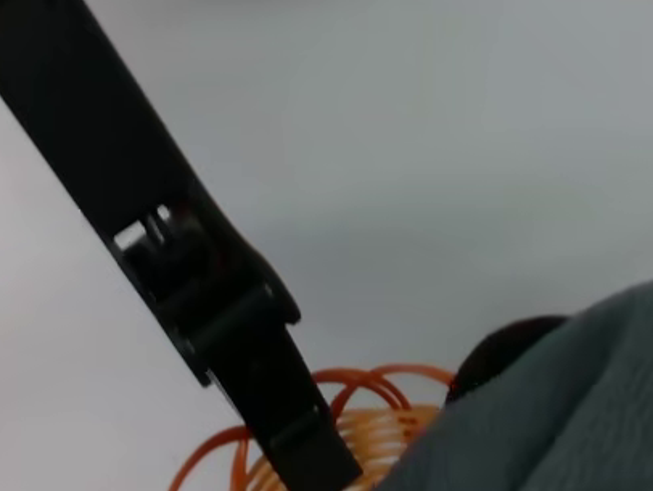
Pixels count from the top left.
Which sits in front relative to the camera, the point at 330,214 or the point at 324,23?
the point at 330,214
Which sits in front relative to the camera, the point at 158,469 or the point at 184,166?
the point at 184,166
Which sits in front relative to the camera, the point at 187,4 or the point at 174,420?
the point at 174,420
